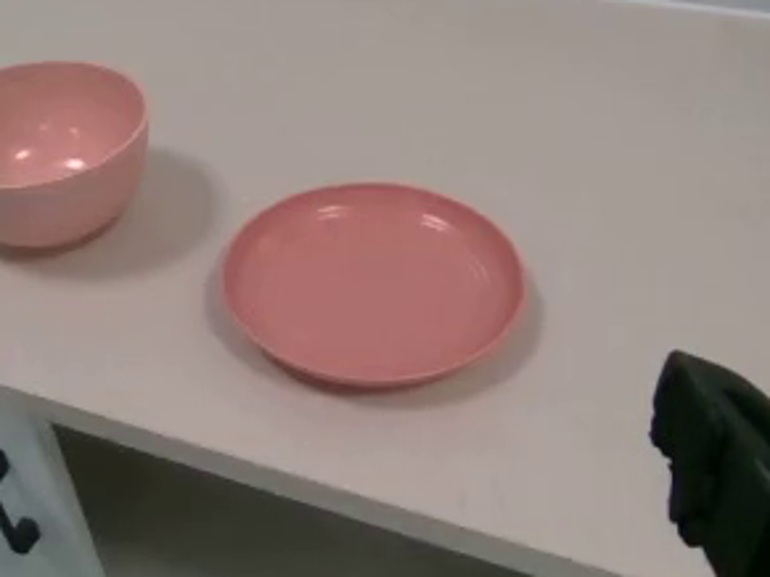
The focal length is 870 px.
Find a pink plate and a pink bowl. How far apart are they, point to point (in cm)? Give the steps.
Pink plate: at (371, 271), depth ≈ 50.7 cm
Pink bowl: at (30, 133), depth ≈ 56.9 cm
Difference in the image plane ≈ 23.8 cm
Depth difference = 56.9 - 50.7 = 6.2 cm
Straight-line distance = √(difference in the image plane² + depth difference²) = √(23.8² + 6.2²) = 24.6 cm
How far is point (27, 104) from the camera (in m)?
0.56
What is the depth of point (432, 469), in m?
0.41
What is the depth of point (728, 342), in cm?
44.7
